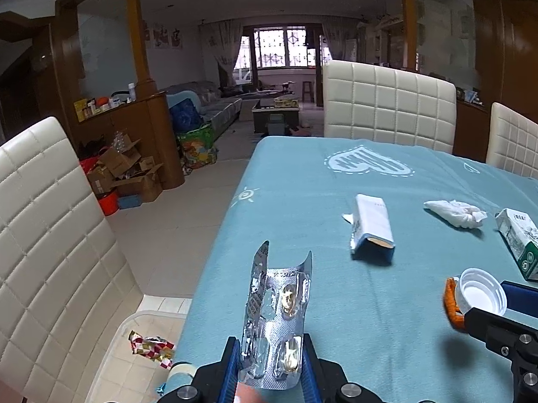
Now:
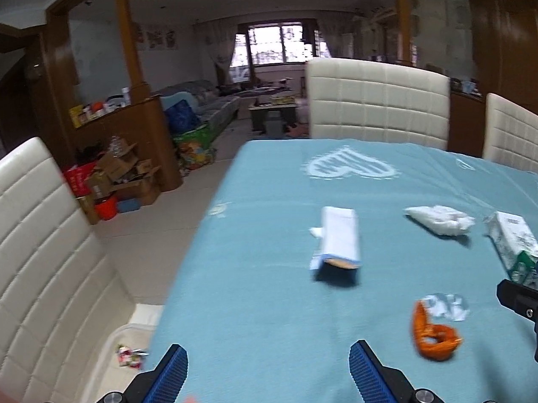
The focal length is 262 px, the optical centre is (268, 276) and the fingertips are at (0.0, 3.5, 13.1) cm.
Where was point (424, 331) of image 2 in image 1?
[455, 306]
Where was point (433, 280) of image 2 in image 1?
[456, 265]
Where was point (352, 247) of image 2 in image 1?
[386, 230]
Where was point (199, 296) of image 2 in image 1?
[236, 273]
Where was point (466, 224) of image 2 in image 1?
[480, 217]
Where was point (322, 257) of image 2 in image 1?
[363, 236]
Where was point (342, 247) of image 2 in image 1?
[377, 229]
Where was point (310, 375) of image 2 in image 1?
[360, 344]
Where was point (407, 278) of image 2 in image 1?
[432, 262]
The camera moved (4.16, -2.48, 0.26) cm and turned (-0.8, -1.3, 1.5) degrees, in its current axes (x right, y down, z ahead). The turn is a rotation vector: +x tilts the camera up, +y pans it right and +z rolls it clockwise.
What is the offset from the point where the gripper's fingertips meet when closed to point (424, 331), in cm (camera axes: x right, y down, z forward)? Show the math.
In image 1: (455, 306)
Lens distortion: too large to triangulate
Depth by eye ≈ 17.3 cm
Right of the camera ≈ 12.0 cm
Down from the camera ≈ 4.2 cm
Offset = (right, down, depth) - fingertips = (12.0, 4.2, 17.3) - (0.0, 3.5, 13.1) = (12.0, 0.7, 4.2) cm
If I closed now, would that point be between the fingertips? no
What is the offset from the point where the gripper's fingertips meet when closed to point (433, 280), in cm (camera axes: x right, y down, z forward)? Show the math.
In image 1: (456, 265)
Lens distortion: too large to triangulate
Depth by eye ≈ 21.7 cm
Right of the camera ≈ 15.9 cm
Down from the camera ≈ 0.4 cm
Offset = (right, down, depth) - fingertips = (15.9, 0.4, 21.7) - (0.0, 3.5, 13.1) = (15.9, -3.1, 8.6) cm
If I closed now, would that point be between the fingertips? no
